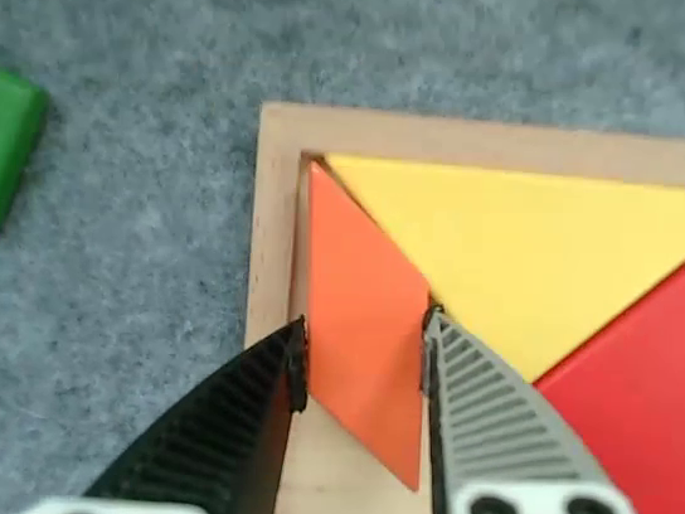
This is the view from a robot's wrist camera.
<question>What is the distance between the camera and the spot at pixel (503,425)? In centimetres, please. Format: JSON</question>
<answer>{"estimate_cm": 9.1}</answer>
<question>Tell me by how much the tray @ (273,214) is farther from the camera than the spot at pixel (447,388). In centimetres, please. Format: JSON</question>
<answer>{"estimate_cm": 2.5}</answer>
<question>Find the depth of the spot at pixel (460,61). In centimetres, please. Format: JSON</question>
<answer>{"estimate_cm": 13.0}</answer>
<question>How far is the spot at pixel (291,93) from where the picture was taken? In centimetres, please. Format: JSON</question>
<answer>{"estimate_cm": 13.1}</answer>
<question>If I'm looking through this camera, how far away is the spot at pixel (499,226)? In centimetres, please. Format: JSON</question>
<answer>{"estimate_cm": 12.6}</answer>
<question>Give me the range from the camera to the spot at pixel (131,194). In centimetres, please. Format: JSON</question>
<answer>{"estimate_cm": 13.5}</answer>
